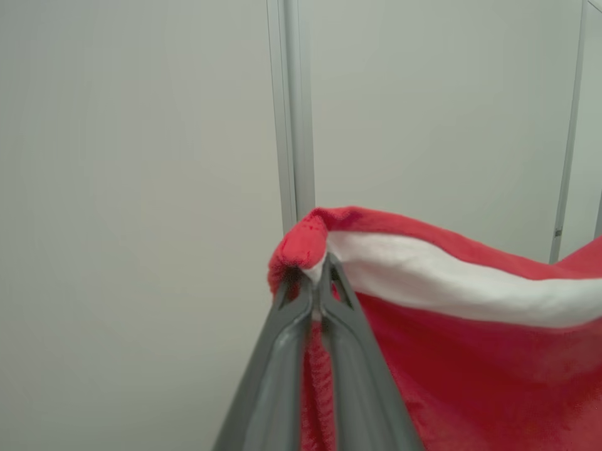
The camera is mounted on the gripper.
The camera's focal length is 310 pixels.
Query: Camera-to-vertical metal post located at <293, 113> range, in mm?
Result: Maybe 477 millimetres.
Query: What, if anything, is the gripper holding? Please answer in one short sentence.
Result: The gripper is holding a red and white piece of fabric.
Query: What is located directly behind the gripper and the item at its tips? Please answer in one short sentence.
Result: Pale, plain wall panels with vertical metal strips are behind them.
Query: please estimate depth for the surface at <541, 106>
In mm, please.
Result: 803 millimetres or so.
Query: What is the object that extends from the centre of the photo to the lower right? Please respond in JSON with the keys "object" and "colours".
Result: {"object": "cloth", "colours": ["red", "white"]}
